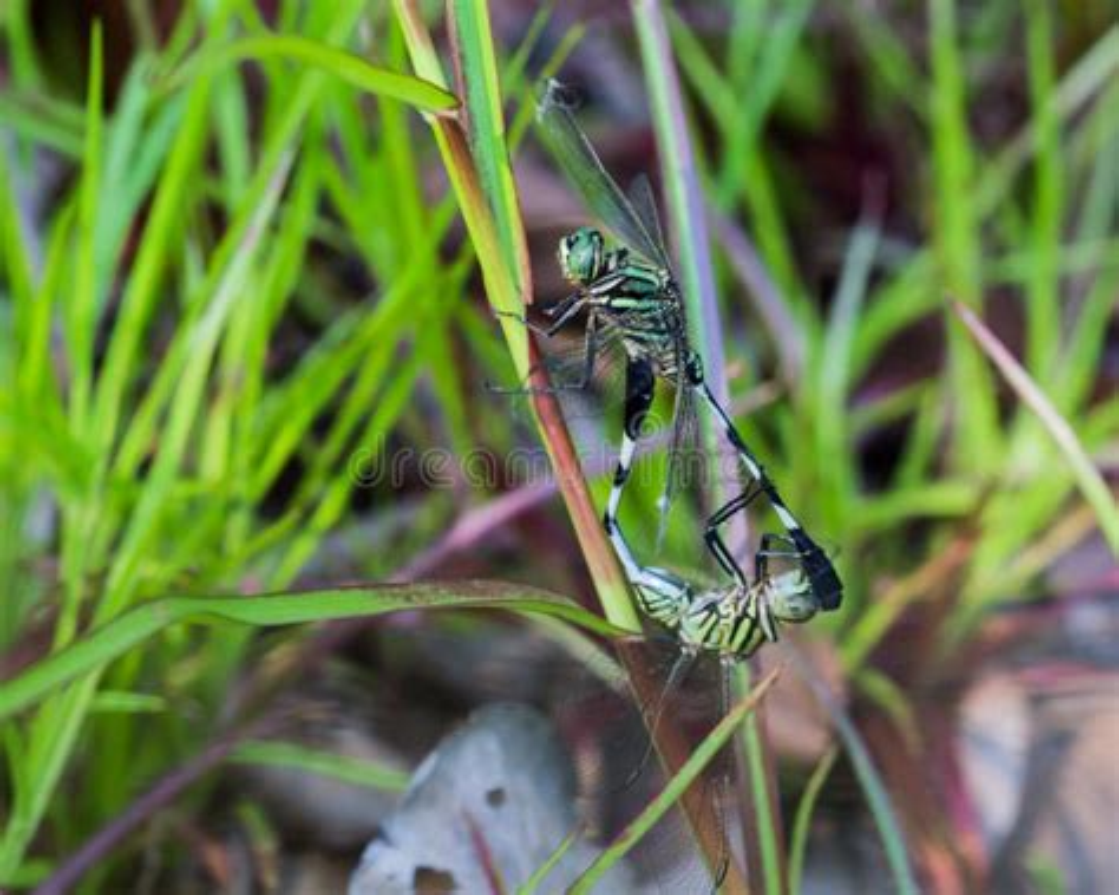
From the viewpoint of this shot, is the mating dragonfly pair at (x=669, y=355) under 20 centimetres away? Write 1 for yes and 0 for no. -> 0
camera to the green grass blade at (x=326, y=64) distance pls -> 28.4 centimetres.
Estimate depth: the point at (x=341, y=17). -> 36.3 centimetres.
